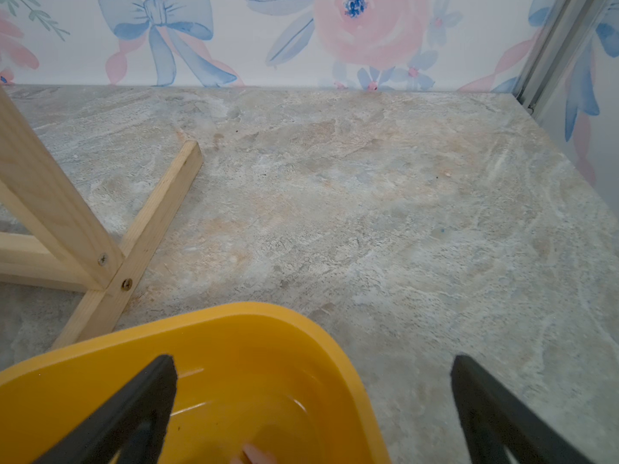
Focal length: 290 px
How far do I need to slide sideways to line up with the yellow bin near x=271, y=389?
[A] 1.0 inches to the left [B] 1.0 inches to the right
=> [A]
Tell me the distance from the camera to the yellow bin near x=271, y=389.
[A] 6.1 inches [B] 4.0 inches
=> [A]
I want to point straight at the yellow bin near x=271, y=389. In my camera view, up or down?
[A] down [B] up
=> [A]
